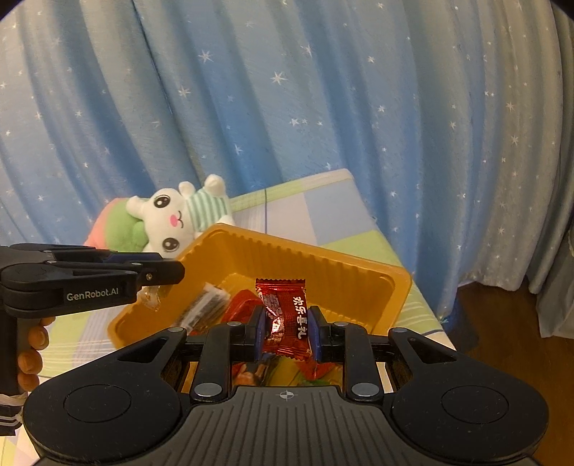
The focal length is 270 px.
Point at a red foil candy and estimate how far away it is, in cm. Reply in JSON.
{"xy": [283, 300], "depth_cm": 14.7}
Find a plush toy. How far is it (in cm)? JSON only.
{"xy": [174, 217], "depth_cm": 41.8}
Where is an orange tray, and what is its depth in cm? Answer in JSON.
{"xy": [351, 288], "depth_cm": 24.8}
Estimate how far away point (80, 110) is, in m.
0.473
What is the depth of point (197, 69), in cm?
47.6
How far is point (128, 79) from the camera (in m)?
0.403
